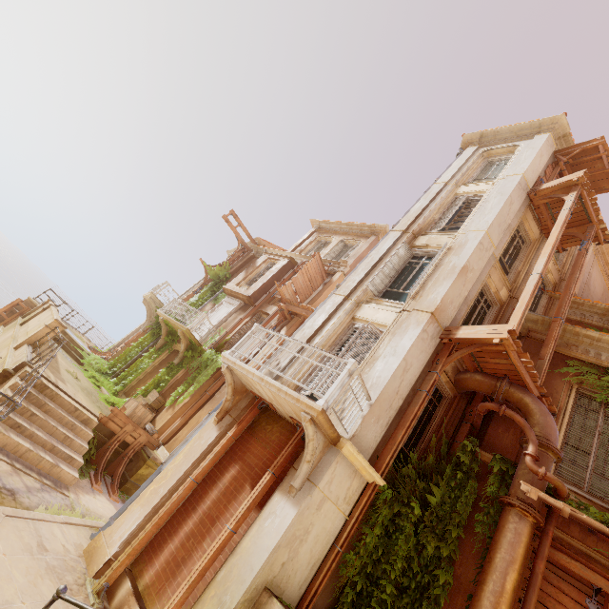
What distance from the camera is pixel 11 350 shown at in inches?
405

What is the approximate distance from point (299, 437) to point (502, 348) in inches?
192

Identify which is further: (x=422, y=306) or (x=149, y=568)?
(x=422, y=306)

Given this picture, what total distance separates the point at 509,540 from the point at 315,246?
17950mm

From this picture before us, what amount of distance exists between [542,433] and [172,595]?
774 cm

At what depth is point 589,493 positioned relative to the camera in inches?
256

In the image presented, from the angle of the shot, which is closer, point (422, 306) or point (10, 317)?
point (422, 306)

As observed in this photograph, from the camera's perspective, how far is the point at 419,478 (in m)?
6.75

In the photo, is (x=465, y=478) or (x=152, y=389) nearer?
(x=465, y=478)

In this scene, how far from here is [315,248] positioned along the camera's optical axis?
818 inches

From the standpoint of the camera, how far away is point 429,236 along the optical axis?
10.8m

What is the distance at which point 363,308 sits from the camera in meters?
9.15

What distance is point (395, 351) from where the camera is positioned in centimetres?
714

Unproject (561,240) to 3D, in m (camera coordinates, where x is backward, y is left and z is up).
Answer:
(-11.58, -9.79, 2.44)

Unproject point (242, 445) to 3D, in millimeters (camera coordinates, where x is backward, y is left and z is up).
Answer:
(-7027, 1438, -3261)

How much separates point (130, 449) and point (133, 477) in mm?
908

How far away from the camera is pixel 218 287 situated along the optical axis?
20.8 meters

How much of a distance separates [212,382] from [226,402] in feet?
24.2

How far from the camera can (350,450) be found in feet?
18.4

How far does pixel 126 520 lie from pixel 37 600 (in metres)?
1.87

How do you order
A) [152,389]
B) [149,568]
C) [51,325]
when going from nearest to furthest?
[149,568], [51,325], [152,389]

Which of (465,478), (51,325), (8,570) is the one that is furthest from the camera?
(51,325)

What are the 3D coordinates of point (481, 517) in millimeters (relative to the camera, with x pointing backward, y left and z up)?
(-6023, -3511, -4207)
